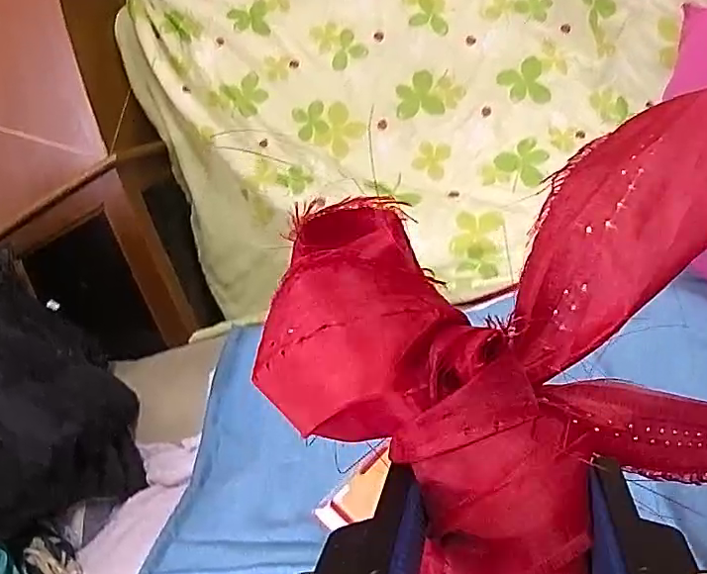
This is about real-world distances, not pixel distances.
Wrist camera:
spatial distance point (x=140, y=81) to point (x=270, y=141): 34.6 centimeters
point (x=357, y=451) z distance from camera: 64.8 centimeters
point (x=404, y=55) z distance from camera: 110.6 centimeters
